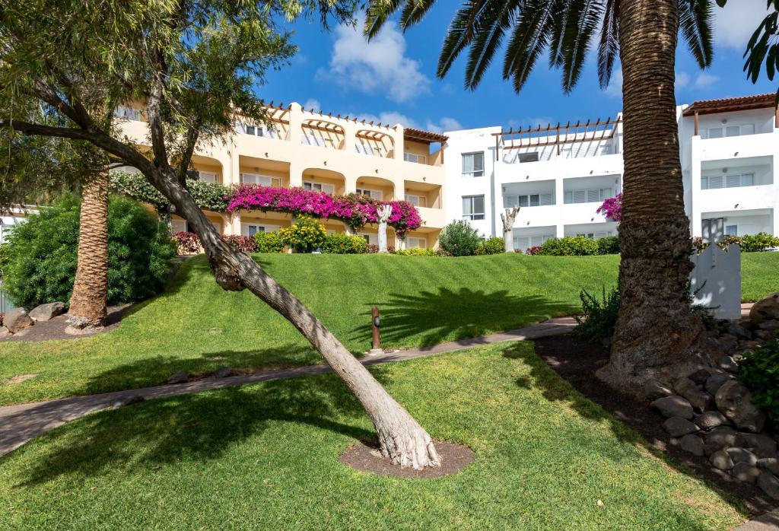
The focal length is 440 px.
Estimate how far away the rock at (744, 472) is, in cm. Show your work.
Opposite edges: (731, 472), (760, 472)
Real size ≈ 29.5 cm
Size in pixels = 760 − 731 = 29 px
Distance = focal length × real size / size in pixels = 440 × 29.5 / 29 = 447.6 cm
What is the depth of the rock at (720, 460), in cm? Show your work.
Opposite edges: (716, 451), (726, 470)
Real size ≈ 23.4 cm
Size in pixels = √((726 − 716)² + (470 − 451)²) = 21 px
Distance = focal length × real size / size in pixels = 440 × 23.4 / 21 = 490.3 cm
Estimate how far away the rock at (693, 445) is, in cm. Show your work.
Opposite edges: (679, 444), (704, 444)
Real size ≈ 28.4 cm
Size in pixels = 704 − 679 = 25 px
Distance = focal length × real size / size in pixels = 440 × 28.4 / 25 = 499.8 cm
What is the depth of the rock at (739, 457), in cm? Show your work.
Opposite edges: (726, 449), (756, 465)
Real size ≈ 36.1 cm
Size in pixels = √((756 − 726)² + (465 − 449)²) = 34 px
Distance = focal length × real size / size in pixels = 440 × 36.1 / 34 = 467.2 cm
